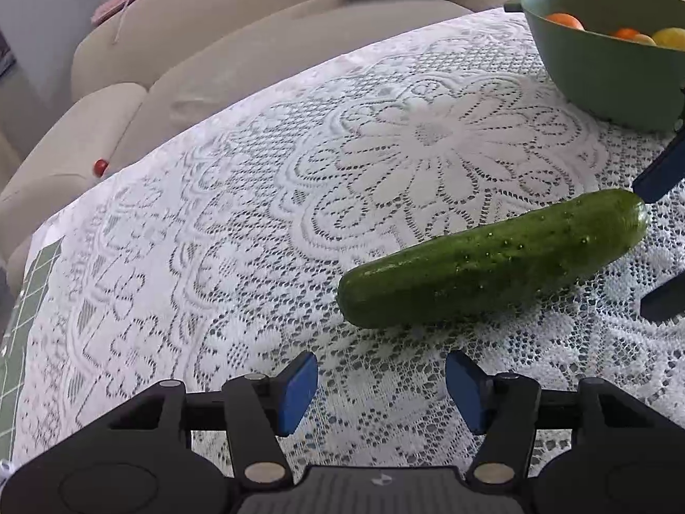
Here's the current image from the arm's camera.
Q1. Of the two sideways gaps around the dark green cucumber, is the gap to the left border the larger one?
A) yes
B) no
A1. A

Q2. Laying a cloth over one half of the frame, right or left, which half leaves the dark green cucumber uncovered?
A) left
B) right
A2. A

